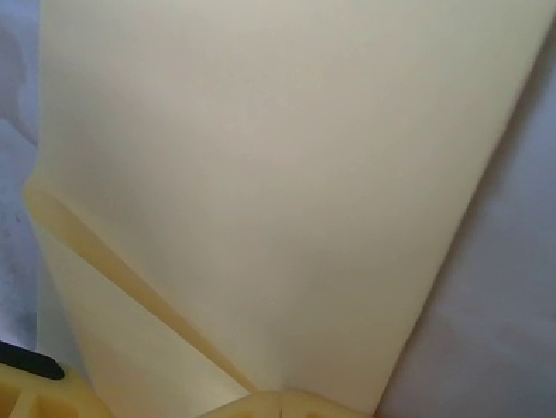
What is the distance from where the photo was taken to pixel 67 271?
0.135 meters

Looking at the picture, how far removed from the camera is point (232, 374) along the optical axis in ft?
0.332

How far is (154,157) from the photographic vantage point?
0.099 meters

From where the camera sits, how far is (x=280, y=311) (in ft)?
0.289

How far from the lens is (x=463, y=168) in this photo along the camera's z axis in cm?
6.2

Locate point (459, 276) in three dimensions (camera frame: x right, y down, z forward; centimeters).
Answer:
(2.2, 0.8, 6.6)

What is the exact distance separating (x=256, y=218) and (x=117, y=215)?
39 millimetres

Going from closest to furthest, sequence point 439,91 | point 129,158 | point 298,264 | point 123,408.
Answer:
point 439,91
point 298,264
point 129,158
point 123,408

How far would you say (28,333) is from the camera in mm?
162

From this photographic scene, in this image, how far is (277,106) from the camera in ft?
0.254

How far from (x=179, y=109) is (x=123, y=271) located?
0.140 ft

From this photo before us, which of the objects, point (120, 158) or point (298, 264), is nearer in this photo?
point (298, 264)

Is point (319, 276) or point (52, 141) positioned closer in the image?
point (319, 276)

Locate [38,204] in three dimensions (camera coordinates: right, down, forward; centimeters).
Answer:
(-5.8, -0.1, 13.5)

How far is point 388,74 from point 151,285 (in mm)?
67

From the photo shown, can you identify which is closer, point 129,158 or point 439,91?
point 439,91

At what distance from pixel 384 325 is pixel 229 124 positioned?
3.7 cm

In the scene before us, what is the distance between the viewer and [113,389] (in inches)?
5.28

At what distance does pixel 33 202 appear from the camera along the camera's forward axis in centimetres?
13.7

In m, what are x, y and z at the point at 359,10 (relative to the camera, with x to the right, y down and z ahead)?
(0.010, -0.023, 0.065)

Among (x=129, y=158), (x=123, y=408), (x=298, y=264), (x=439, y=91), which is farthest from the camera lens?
(x=123, y=408)

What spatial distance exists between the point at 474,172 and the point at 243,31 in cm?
3.8

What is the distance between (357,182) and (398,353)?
0.078 ft
